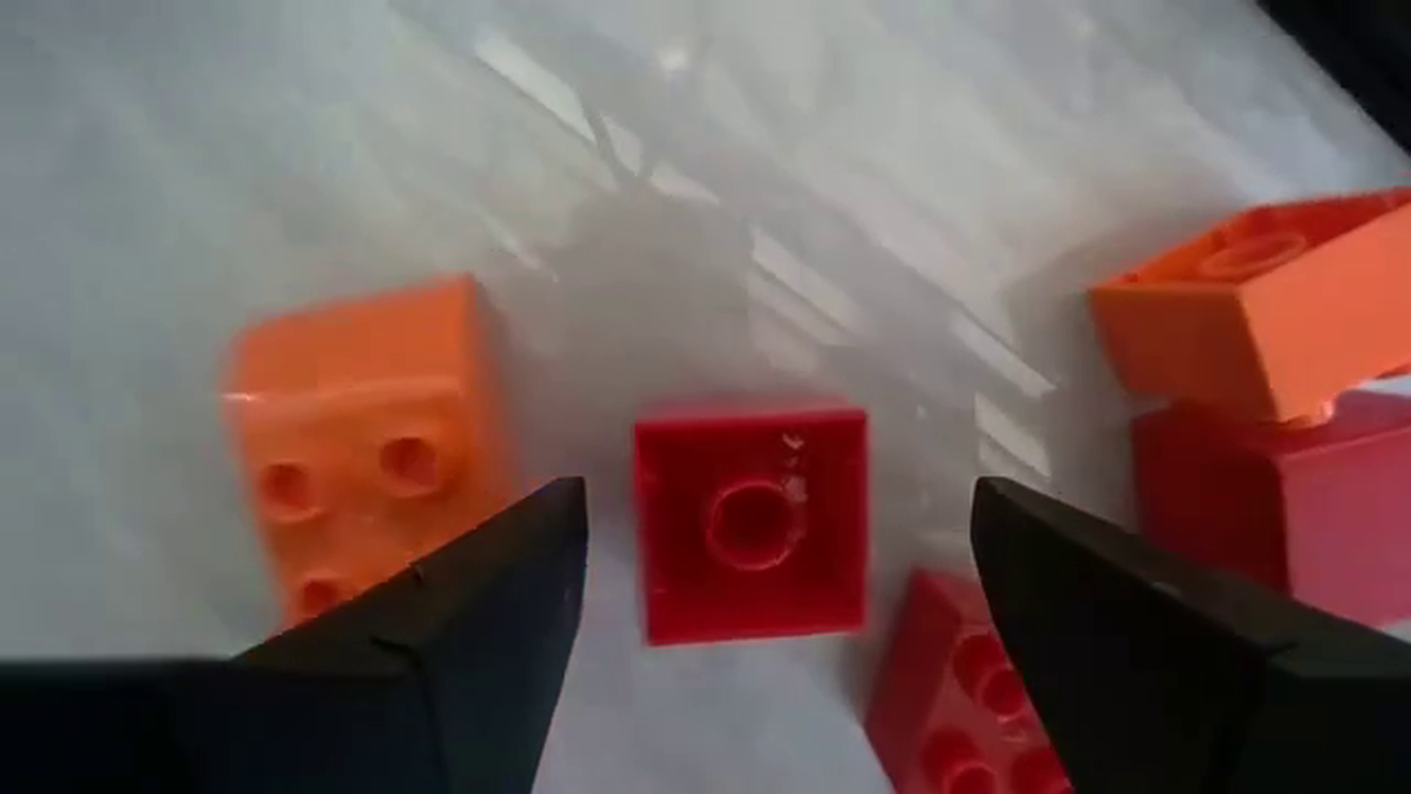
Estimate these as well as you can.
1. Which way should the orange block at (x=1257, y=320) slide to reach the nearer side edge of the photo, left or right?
right
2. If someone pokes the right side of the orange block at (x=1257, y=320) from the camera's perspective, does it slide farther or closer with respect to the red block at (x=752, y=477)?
closer
